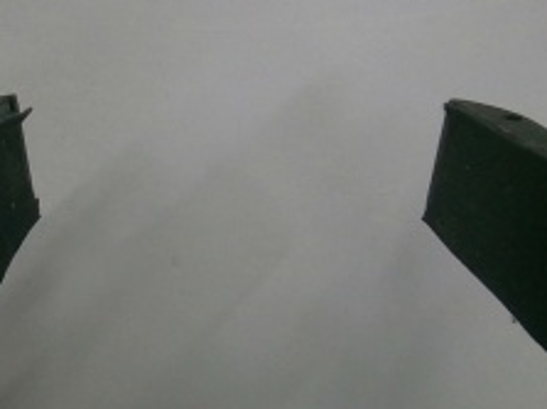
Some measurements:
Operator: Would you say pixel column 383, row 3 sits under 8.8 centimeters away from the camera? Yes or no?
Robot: no
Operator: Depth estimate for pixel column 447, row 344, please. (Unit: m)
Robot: 0.137
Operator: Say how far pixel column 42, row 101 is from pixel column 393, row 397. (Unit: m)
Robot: 0.110
